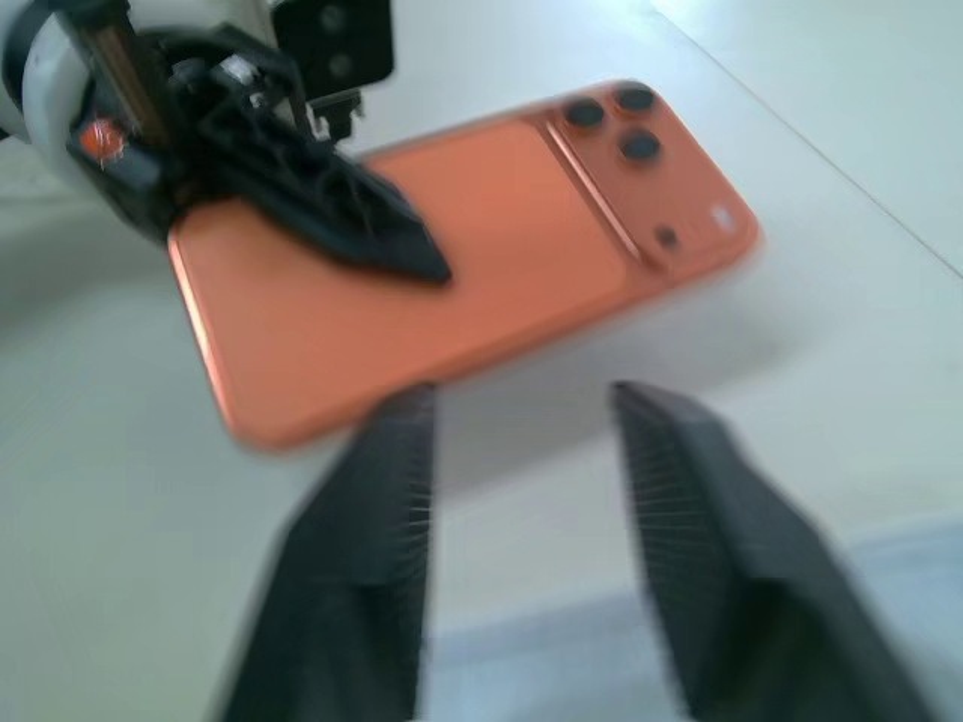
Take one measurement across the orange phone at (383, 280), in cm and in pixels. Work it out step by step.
True size ≈ 15.7 cm
Edge pixels: (199, 342), (718, 169)
Size in the image = √((718 - 199)² + (342 - 169)²) = 547 px
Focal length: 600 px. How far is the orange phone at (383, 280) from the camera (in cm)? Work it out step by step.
Depth = focal length · true size / size in the image = 600 · 15.7 / 547 = 17.2 cm
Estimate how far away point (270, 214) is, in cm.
15.5
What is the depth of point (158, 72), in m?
0.136
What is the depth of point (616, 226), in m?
0.172
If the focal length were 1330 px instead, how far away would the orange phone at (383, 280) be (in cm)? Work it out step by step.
Depth = focal length · true size / size in the image = 1330 · 15.7 / 547 = 38.2 cm
